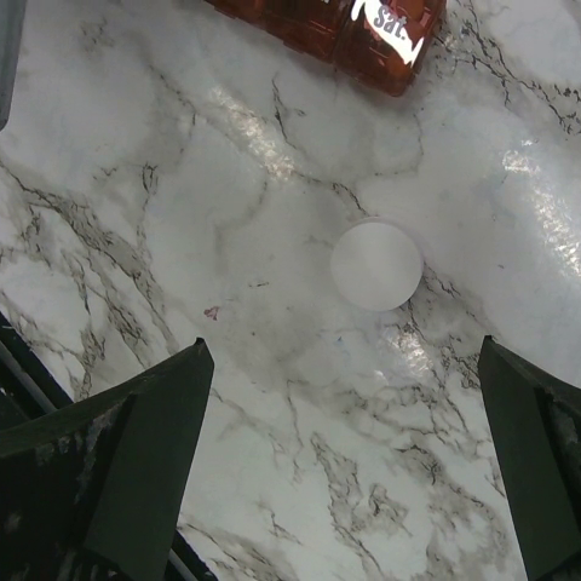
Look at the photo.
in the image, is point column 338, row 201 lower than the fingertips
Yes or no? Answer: no
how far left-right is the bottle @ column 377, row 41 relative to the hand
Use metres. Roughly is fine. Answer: 0.01 m to the right
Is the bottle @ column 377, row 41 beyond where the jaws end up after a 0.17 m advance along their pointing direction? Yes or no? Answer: no
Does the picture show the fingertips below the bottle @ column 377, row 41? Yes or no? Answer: yes
